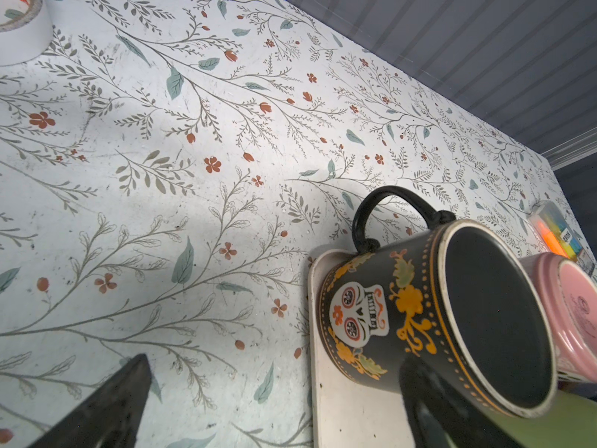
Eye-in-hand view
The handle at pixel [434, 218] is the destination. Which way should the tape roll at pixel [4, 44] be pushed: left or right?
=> right
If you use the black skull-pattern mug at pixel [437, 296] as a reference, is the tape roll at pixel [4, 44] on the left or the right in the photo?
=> left
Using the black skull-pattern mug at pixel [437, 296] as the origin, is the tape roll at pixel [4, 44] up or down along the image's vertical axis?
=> up
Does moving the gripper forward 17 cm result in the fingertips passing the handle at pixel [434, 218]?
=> yes
